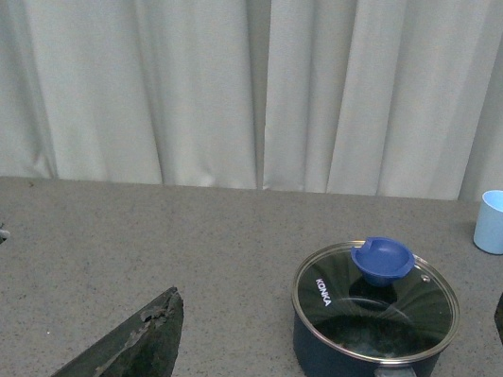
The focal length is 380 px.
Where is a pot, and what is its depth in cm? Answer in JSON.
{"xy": [371, 342], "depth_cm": 33.1}
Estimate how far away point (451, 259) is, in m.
0.587
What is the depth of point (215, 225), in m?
0.623
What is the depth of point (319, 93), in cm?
64.0
